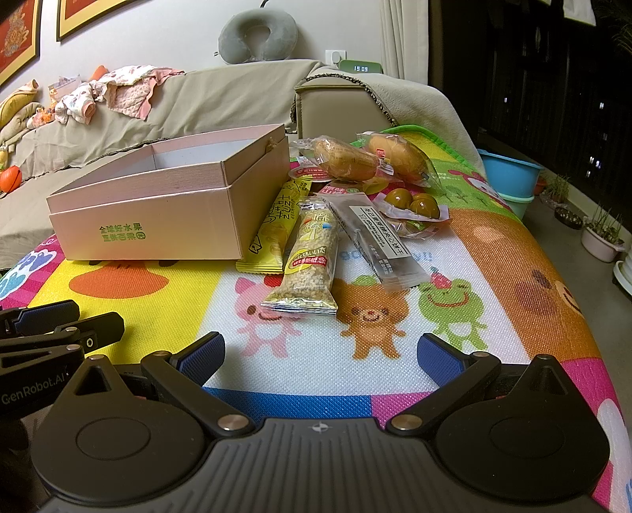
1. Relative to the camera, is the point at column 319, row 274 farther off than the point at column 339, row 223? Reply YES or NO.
NO
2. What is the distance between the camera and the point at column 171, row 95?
The camera sees the point at column 171, row 95 at a depth of 89.2 cm.
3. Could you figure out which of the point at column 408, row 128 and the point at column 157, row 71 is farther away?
Comparing the point at column 408, row 128 with the point at column 157, row 71, the object at greater depth is the point at column 157, row 71.
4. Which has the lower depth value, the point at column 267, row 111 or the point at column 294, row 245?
Between the point at column 267, row 111 and the point at column 294, row 245, the one more in the foreground is the point at column 294, row 245.
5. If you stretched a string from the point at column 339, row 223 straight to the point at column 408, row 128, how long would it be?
Taking depth into account, the point at column 339, row 223 and the point at column 408, row 128 are 30.7 cm apart.
